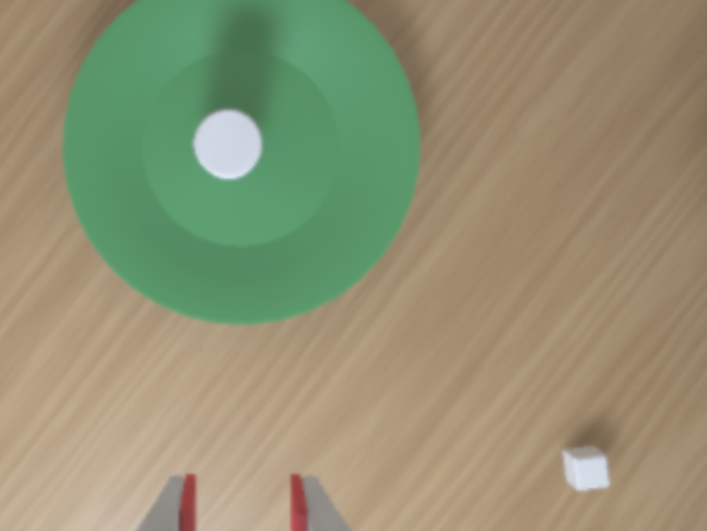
(1) Find the depth of the surface at column 701, row 122.
A. 19.7 inches B. 10.7 inches C. 36.2 inches
Solution: A
(2) Between the cylinder at column 227, row 144 and the plate at column 303, row 177, what's the distance?
A. 4.4 inches B. 2.8 inches C. 7.0 inches
Solution: B
(3) The block at column 586, row 467 to the surface at column 282, row 372, how far?
A. 0.7 inches B. 1.5 inches C. 6.8 inches D. 3.2 inches
Solution: C
